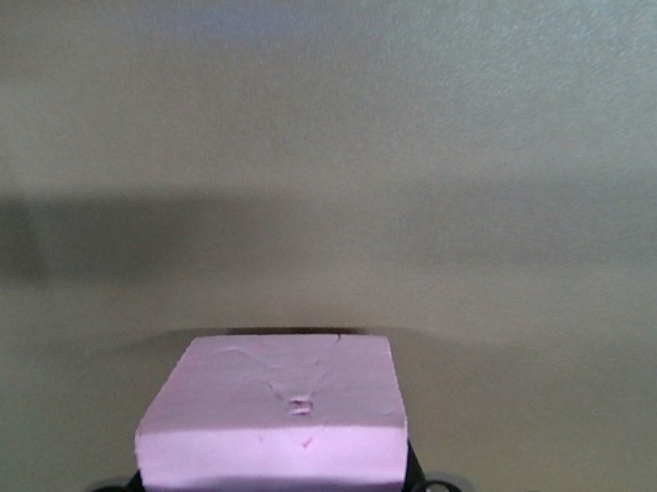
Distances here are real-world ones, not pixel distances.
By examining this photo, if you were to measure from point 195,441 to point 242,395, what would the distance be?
1.7 cm

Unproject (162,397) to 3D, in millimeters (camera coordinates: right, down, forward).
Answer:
(-40, 37, 122)

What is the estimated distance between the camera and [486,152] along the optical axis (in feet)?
0.56

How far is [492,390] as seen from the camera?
0.623 feet

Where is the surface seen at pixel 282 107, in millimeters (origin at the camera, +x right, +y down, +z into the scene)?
(-15, -45, 167)

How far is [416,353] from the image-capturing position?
0.19 meters

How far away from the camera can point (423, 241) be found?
0.18m

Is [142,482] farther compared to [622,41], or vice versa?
[622,41]

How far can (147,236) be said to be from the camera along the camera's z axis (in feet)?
0.59

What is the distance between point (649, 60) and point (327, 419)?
14.9 cm

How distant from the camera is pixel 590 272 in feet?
0.58

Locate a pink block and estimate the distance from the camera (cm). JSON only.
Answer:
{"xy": [275, 444], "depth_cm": 10.9}

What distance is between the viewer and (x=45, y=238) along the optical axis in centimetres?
18.0

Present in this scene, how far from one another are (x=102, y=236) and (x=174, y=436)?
0.314 feet

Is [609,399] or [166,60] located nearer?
[166,60]

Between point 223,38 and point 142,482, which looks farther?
point 223,38

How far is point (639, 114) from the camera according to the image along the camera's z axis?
165 millimetres

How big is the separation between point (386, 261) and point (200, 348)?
0.07 meters
